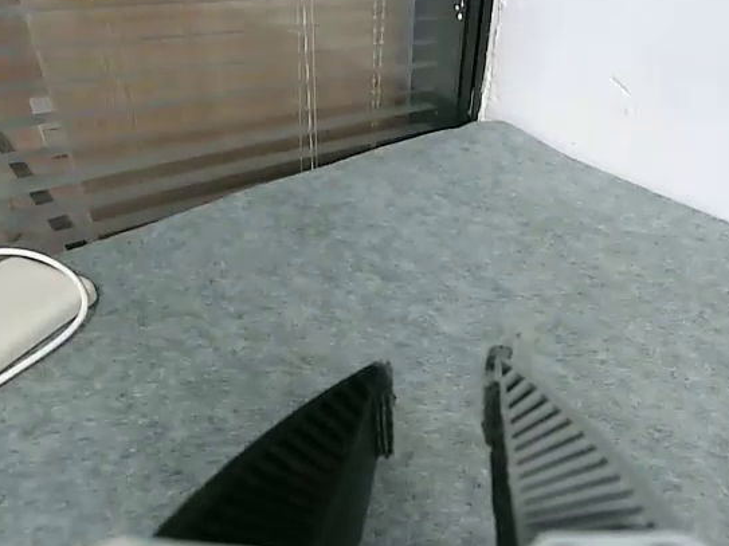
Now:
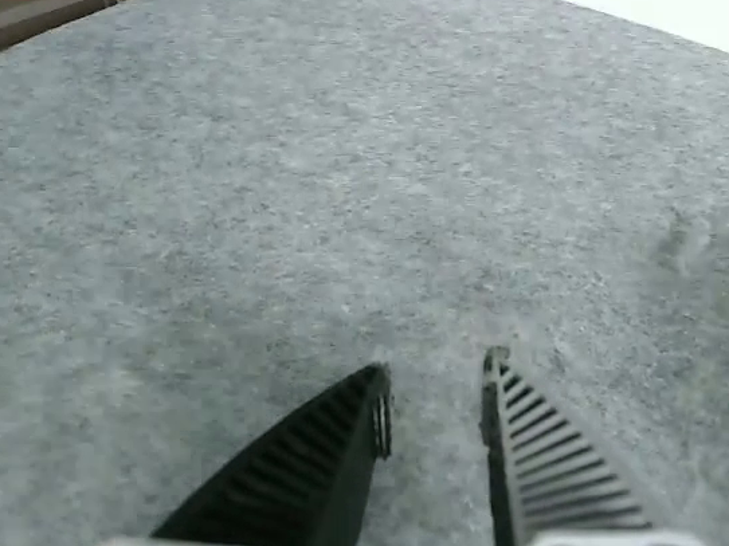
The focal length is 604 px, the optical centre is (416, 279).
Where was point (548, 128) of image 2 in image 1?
[682, 329]
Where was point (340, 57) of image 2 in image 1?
[493, 237]
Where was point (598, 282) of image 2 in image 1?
[728, 493]
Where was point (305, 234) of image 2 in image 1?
[450, 393]
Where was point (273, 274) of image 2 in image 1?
[419, 426]
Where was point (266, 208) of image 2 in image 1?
[418, 363]
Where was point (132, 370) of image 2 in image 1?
hidden
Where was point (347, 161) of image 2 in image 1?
[491, 332]
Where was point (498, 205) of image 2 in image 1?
[631, 397]
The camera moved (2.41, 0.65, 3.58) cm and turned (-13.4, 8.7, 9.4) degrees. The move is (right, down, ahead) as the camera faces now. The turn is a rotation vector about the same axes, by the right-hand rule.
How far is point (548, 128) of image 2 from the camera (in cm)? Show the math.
Match in image 1: (682, 329)
Lens distortion: small
Without the rotation = (682, 329) rotated by (13.4, -8.7, -9.4) degrees = (575, 153)
Shift in x = 575 - 548 = 27 px
Pixels from centre = 575 - 416 = 159 px
Depth = (focal length × move right - pixels from centre × move ahead) / shift = (604 × 2.41 - 159 × 3.58) / 27 = (1455.64 - 569.22) / 27 = 886.42 / 27 = 32.8 cm
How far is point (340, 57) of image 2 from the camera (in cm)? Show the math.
Match in image 1: (493, 237)
Lens distortion: small
Without the rotation = (493, 237) rotated by (13.4, -8.7, -9.4) degrees = (382, 86)
Shift in x = 382 - 340 = 42 px
Pixels from centre = 382 - 416 = -34 px
Depth = (focal length × move right - pixels from centre × move ahead) / shift = (604 × 2.41 - (-34) × 3.58) / 42 = (1455.64 - (-121.72)) / 42 = 1577.36 / 42 = 37.6 cm
